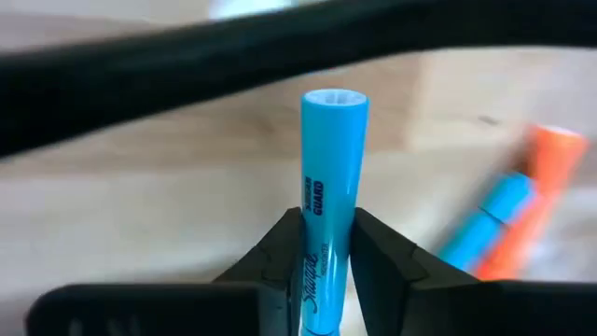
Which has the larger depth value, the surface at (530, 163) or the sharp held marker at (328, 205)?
The surface at (530, 163).

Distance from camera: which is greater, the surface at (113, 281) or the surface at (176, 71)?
The surface at (113, 281).

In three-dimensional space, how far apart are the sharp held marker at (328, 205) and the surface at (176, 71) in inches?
Around 2.4 inches.

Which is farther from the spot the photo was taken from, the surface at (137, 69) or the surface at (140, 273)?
The surface at (140, 273).

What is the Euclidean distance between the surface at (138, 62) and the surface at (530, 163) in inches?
Around 7.8 inches.

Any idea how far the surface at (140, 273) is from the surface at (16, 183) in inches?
Around 2.0 inches.

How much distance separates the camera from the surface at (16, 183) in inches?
Around 3.5 inches.

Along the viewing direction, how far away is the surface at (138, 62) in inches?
Around 3.5 inches.

